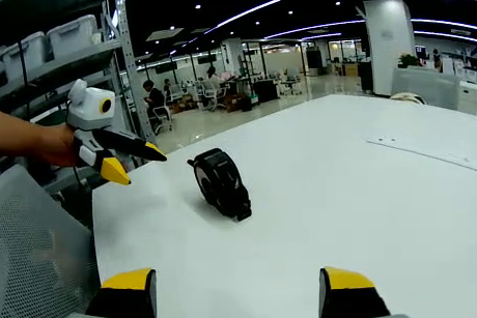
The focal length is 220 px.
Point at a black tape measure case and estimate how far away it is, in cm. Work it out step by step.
Location: (225, 192)
Endpoints: (205, 151), (239, 220)
Size in the image = √((239 - 205)² + (220 - 151)²) = 77 px
Actual size ≈ 10.9 cm
Distance = focal length · actual size / size in the image = 220 · 10.9 / 77 = 31.1 cm
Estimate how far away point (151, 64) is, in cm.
507.0
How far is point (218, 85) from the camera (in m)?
5.189
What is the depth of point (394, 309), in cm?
12.7
